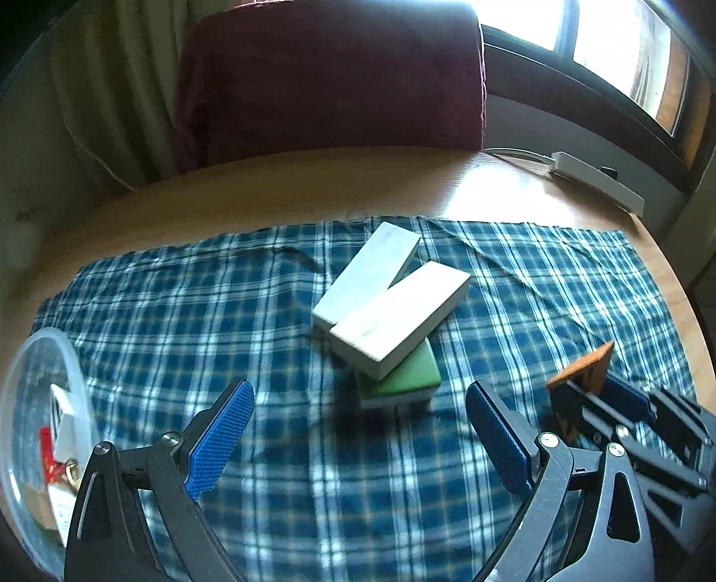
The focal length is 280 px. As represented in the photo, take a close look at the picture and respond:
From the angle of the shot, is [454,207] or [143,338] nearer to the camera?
[143,338]

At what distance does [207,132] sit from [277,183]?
0.22m

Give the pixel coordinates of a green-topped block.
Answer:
(410, 374)

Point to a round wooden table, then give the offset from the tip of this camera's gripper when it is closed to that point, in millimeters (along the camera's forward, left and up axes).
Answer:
[313,184], offset (122, 42, 151)

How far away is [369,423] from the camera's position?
0.13 metres

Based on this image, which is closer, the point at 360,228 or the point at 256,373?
the point at 256,373

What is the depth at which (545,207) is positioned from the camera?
242mm

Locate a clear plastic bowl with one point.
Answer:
(54,367)

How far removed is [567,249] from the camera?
0.20 meters

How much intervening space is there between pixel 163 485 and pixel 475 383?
114 mm

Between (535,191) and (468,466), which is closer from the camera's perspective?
(468,466)

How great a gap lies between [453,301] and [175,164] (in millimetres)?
501

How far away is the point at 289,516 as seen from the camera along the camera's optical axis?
0.327ft

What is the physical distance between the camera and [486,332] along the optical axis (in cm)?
15.8

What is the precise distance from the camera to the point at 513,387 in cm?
13.5

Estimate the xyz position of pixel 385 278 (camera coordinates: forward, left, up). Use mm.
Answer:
(162, -17, 14)

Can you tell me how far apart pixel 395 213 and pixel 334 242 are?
0.07 m

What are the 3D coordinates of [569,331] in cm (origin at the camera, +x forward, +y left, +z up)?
(15.3, -15.1, -2.1)

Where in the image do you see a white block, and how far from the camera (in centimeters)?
[367, 273], 16.5 centimeters

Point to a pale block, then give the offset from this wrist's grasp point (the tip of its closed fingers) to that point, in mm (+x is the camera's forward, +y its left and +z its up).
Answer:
(398, 323), offset (-8, -19, 25)

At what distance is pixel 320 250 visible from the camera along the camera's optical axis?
0.19 metres

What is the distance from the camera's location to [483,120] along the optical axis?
29.1 cm
